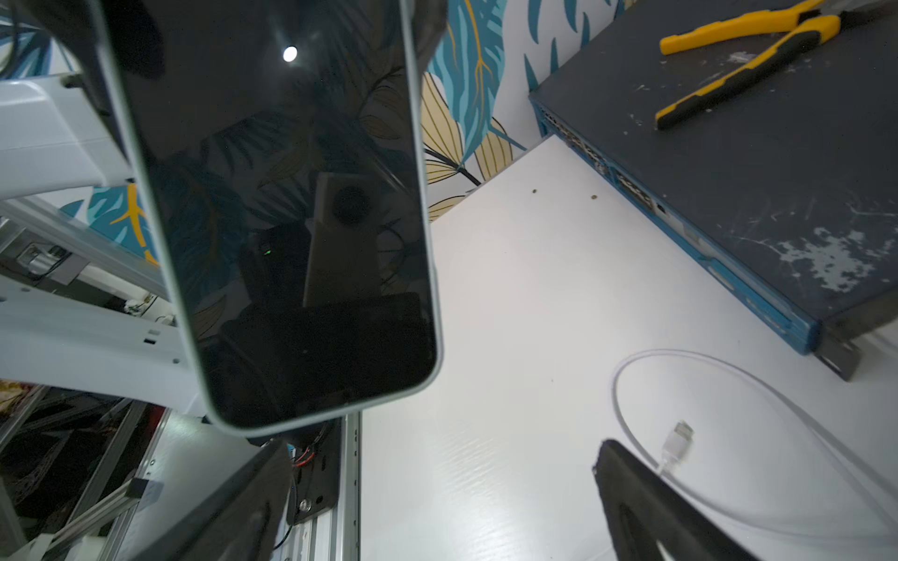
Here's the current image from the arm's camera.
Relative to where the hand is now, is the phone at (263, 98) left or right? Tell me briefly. Relative to the gripper, the phone at (263, 98) is on the left.
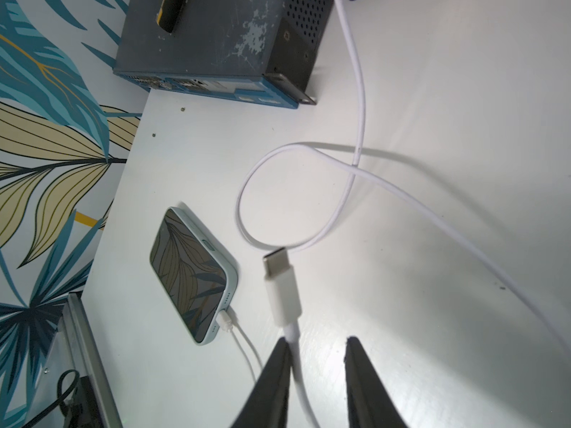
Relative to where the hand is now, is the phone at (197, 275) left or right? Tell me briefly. Relative to the gripper, the phone at (197, 275) is on the left.
